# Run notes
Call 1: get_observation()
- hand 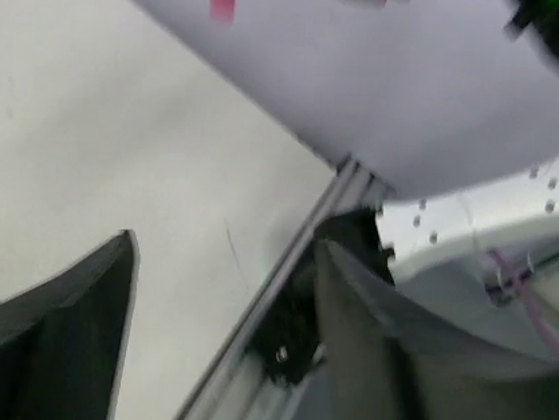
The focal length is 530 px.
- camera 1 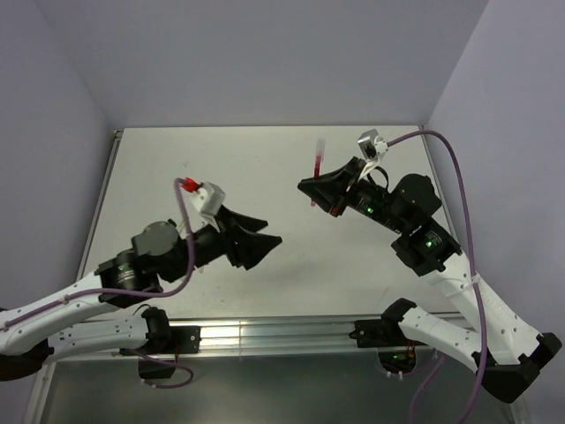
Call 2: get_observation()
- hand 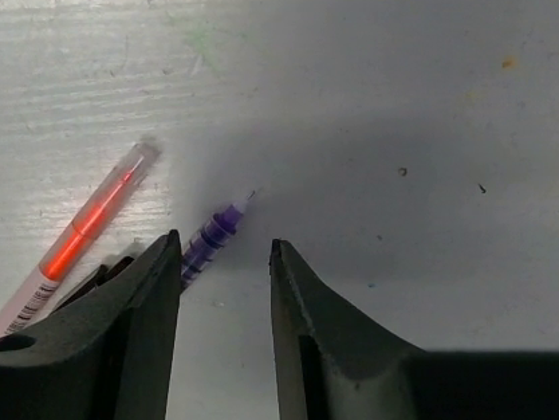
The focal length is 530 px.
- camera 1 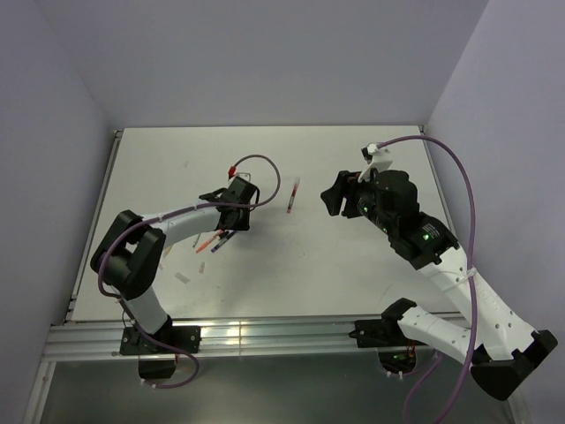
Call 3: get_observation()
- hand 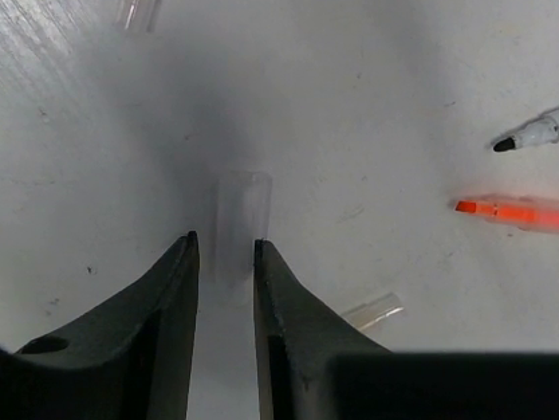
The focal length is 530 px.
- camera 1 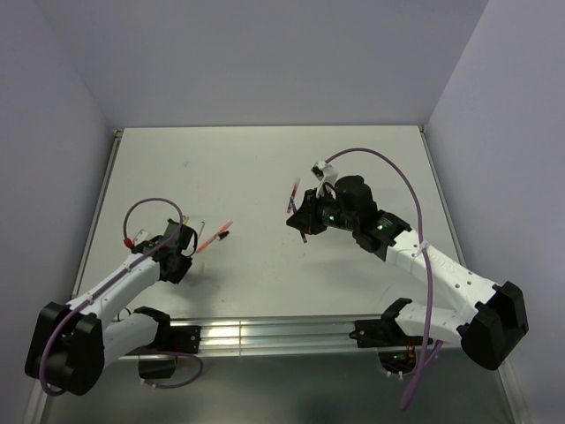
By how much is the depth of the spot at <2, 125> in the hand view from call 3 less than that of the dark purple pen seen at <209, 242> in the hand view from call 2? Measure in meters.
0.044 m
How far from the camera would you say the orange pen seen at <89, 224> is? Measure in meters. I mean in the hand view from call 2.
0.165 m
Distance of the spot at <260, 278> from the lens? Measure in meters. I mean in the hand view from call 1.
0.618 m
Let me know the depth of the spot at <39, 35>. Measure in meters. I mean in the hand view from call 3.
0.119 m
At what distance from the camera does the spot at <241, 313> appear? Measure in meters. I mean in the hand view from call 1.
0.580 m
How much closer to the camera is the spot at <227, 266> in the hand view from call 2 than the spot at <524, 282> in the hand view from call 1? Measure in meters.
0.587 m
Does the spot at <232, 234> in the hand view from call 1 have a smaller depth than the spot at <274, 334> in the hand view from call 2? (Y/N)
N
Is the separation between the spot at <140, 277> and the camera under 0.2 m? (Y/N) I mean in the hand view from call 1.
N
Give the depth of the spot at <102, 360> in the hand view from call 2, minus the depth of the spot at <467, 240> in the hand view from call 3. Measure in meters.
-0.099 m
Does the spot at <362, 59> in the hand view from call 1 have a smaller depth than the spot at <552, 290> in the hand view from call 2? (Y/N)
N
